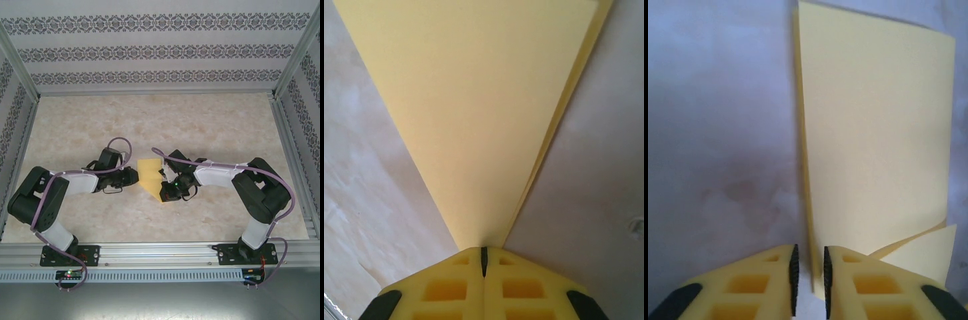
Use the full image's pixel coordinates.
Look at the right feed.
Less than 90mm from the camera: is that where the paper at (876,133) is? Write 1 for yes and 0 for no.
0

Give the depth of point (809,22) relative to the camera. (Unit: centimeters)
9.4

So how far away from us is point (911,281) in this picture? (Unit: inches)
2.6

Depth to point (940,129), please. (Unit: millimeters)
150

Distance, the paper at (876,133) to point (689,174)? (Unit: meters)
0.080

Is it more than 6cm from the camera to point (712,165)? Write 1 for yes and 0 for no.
1

